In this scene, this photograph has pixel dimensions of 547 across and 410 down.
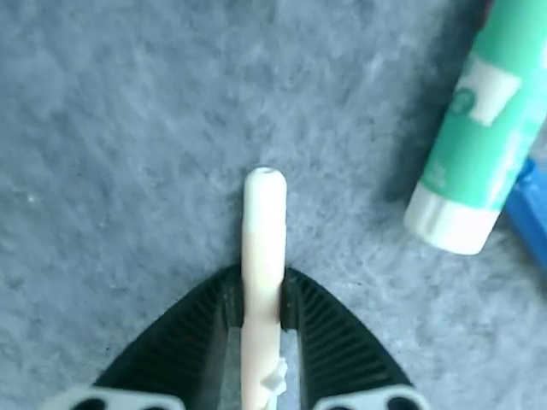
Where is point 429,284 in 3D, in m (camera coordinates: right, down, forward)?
(0.044, 0.024, 0.117)

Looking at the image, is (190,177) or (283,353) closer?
(190,177)

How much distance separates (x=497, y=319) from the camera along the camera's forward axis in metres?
0.12

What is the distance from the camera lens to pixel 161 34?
0.297ft

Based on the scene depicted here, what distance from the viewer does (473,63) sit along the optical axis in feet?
0.27

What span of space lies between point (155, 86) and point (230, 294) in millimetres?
57

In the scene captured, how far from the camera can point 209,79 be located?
94 millimetres

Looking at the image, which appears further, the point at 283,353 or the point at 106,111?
the point at 283,353

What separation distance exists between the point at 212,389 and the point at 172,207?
4.9 cm

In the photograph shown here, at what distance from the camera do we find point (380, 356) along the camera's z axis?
87 mm

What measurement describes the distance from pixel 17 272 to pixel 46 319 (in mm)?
19

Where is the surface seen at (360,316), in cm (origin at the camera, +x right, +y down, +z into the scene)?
(2.5, 3.6, 12.3)

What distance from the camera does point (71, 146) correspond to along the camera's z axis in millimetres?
102

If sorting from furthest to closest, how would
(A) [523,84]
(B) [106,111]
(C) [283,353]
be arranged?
1. (C) [283,353]
2. (B) [106,111]
3. (A) [523,84]

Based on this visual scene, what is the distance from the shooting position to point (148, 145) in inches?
4.00

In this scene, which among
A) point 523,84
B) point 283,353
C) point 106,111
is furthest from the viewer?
point 283,353

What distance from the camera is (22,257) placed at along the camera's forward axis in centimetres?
11.8

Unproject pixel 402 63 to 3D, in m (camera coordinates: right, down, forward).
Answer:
(0.028, -0.034, 0.091)

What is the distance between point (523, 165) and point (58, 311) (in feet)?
0.47

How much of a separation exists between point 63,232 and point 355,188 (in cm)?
8.6

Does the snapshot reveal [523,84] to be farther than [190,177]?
No

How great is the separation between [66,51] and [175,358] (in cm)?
7.7

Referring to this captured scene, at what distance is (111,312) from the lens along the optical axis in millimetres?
125
